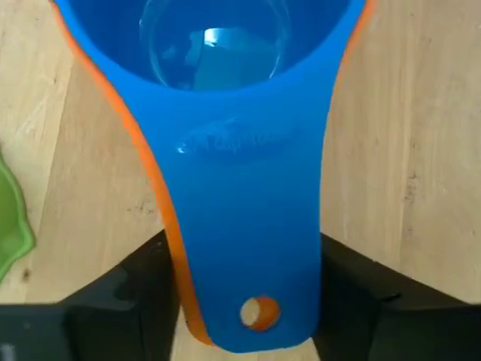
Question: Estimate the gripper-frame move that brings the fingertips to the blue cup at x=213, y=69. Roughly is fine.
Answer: left by 7 millimeters, up by 54 millimeters and forward by 28 millimeters

